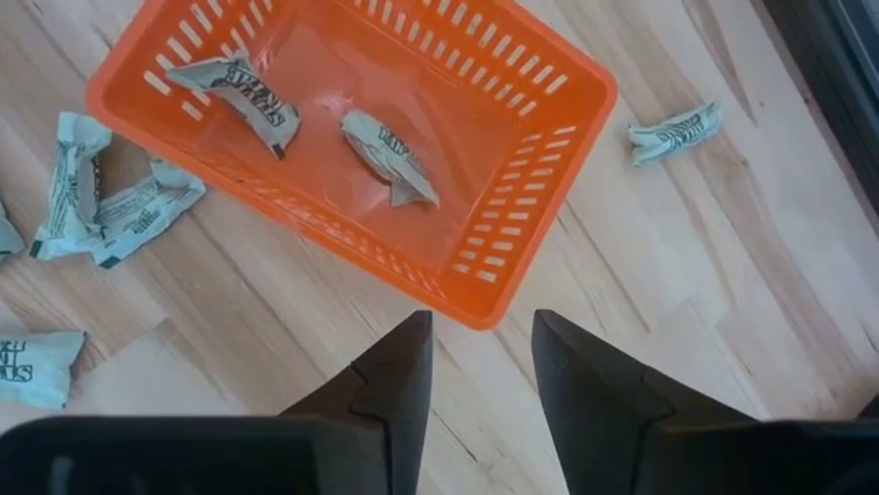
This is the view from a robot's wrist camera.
Is the pale green-and-white paper sweetener packet at pixel column 37, row 355 less or more of a hazard to an arm working on the right side of the view than to one on the left?
=> Less
If this image is rotated 90 degrees clockwise, would the pale green-and-white paper sweetener packet at pixel column 37, row 355 end up below or above the gripper?
=> Above
